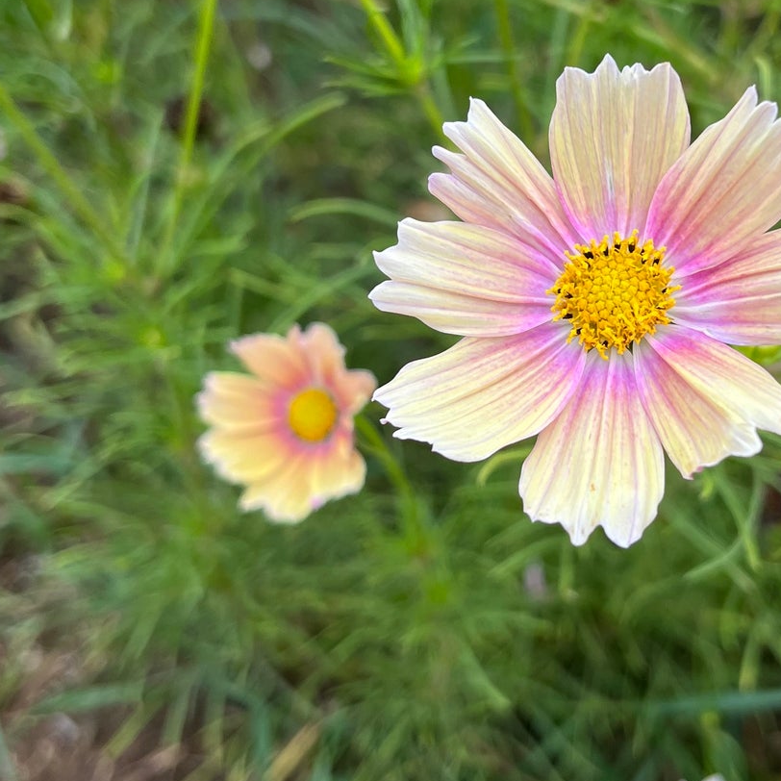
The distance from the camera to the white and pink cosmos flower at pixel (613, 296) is 0.23 m.
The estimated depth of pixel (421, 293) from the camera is 0.21 m.
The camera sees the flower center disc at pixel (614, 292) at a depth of 0.23 m.
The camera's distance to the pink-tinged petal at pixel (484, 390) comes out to 0.22 m.
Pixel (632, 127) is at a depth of 0.22 m.
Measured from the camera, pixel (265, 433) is 0.30 m away.
